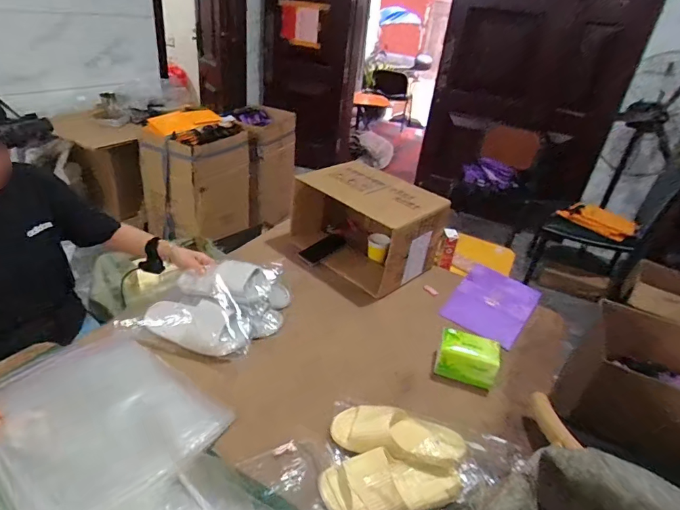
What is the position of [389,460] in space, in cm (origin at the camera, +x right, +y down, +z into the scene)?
(8.7, 36.6, 74.9)

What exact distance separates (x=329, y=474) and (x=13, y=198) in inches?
36.29

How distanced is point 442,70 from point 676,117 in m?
1.23

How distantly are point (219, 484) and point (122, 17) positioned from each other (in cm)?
227.5

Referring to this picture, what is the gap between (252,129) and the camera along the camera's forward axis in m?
2.14

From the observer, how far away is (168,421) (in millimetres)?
766

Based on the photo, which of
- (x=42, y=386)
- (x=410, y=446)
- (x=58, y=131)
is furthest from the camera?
(x=58, y=131)

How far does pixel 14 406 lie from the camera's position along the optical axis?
770 millimetres

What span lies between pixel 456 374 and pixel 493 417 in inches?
4.48

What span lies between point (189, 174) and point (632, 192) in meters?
2.08

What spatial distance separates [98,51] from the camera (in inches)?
82.13

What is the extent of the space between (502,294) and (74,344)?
3.423 feet

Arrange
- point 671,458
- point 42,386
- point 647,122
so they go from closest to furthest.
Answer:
point 42,386 < point 671,458 < point 647,122

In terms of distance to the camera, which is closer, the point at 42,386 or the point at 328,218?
the point at 42,386

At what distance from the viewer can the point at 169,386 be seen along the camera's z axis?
843 millimetres

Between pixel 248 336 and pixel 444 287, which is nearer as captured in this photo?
pixel 248 336

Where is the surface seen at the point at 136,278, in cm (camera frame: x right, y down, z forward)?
(-63.0, 7.2, 130.1)

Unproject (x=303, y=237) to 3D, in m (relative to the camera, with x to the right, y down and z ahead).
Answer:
(-0.117, -0.057, 1.333)

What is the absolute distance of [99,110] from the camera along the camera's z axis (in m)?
2.17

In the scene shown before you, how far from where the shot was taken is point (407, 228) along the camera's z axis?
1077 millimetres

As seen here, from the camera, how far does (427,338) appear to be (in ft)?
3.37

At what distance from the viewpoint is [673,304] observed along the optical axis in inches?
59.97
